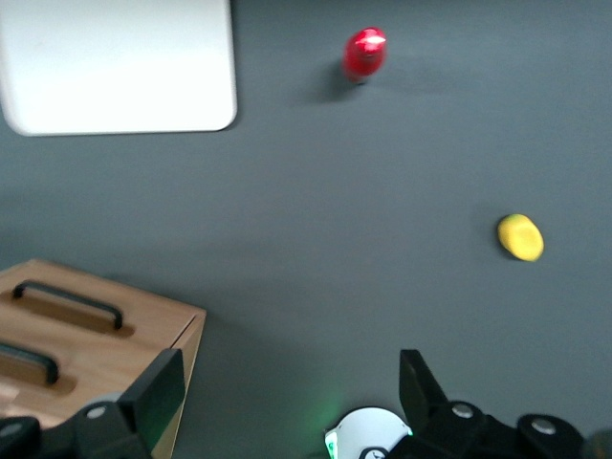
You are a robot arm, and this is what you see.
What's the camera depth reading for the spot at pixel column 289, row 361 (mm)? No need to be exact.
I'd say 718 mm.
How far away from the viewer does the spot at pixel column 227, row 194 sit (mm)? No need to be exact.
The camera is 633 mm from the spot at pixel column 227, row 194.
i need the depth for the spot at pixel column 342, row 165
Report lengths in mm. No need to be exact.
609 mm.
